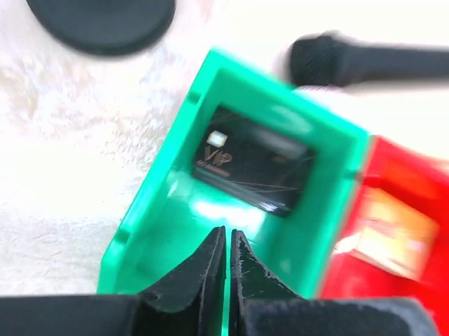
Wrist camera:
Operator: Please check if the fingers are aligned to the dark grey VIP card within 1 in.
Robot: no
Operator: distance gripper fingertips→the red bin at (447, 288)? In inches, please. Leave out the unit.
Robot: 7.6
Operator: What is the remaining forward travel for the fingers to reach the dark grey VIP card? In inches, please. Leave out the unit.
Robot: 3.6
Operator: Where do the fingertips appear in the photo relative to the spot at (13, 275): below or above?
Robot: above
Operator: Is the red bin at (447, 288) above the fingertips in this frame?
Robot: no
